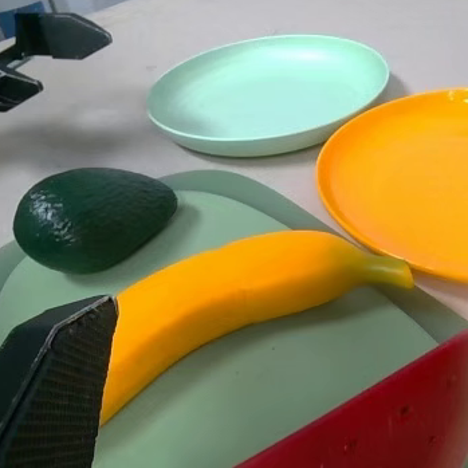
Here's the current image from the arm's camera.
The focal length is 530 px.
Suppose the image were accidentally flipped left-to-right. On which side of centre would the avocado then be, right or left? Answer: right
To protect a centred gripper from the avocado, on which side should a bumper pad go, right or left? Answer: left
